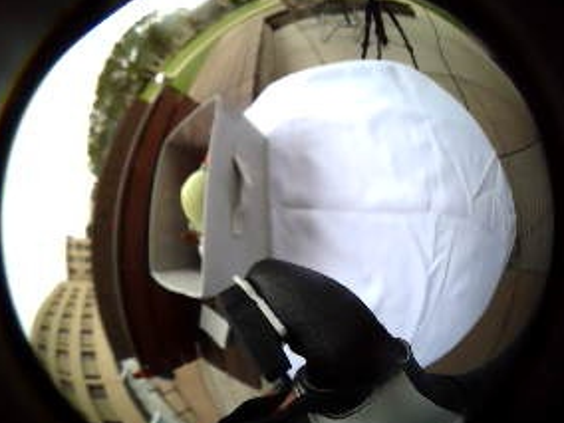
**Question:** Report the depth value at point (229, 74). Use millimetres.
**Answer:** 1253 mm

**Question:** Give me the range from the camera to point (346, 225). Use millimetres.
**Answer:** 251 mm

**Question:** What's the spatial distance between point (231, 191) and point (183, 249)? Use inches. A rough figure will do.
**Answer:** 10 in

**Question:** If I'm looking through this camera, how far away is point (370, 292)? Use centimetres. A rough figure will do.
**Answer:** 21 cm

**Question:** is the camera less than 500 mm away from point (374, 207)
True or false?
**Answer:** True

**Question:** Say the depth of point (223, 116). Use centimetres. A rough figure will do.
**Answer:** 22 cm

